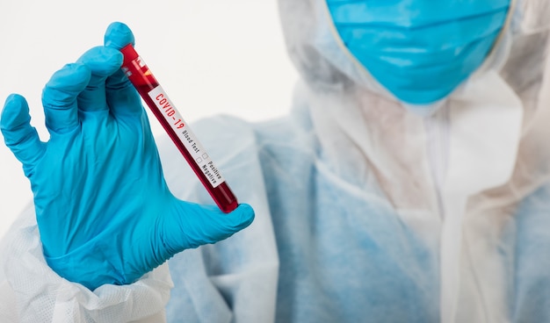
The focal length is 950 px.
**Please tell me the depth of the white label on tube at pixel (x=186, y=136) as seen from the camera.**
About 48.1 centimetres.

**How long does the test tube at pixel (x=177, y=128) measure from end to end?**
About 9.8 centimetres.

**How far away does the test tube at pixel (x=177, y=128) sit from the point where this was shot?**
About 47.9 centimetres.

